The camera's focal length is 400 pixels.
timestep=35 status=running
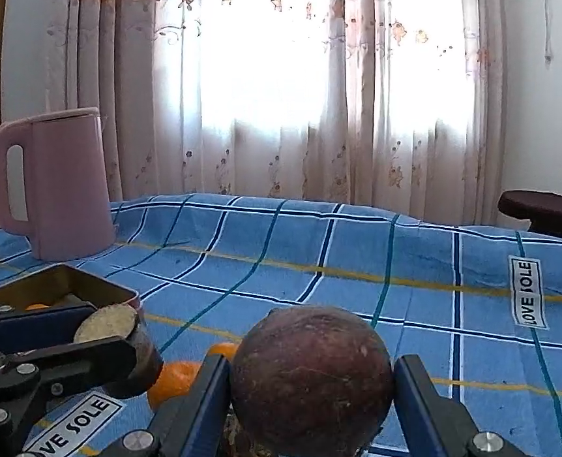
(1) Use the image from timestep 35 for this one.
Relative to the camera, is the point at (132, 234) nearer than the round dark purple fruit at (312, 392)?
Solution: No.
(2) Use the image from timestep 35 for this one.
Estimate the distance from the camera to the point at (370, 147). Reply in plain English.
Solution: Roughly 162.7cm.
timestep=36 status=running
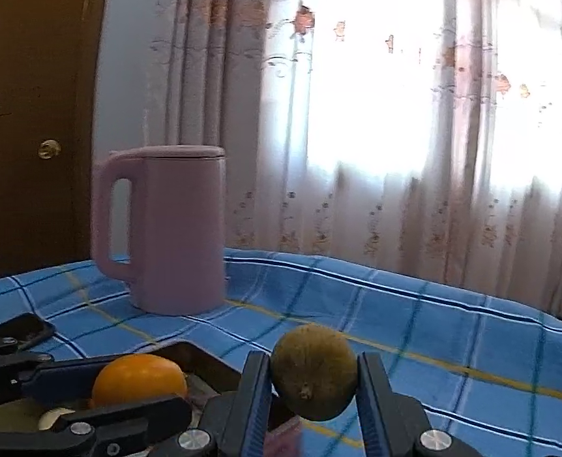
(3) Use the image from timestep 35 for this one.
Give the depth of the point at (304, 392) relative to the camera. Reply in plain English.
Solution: Approximately 9.5cm.
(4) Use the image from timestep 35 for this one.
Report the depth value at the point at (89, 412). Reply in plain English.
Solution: About 22.8cm from the camera.
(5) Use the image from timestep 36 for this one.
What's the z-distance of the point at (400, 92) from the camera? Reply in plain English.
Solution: The camera is 130.1cm from the point at (400, 92).
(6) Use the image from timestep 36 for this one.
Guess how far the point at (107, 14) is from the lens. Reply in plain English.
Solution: The camera is 98.2cm from the point at (107, 14).
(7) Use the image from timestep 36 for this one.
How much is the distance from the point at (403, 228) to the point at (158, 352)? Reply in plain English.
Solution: I get 127.0cm.
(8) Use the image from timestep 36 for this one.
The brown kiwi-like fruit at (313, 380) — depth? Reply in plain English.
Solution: Roughly 10.3cm.
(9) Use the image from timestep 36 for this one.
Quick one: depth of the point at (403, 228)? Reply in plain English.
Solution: Close to 145.6cm.
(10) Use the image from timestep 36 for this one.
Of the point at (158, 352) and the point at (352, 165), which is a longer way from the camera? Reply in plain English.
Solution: The point at (352, 165) is the farther one.
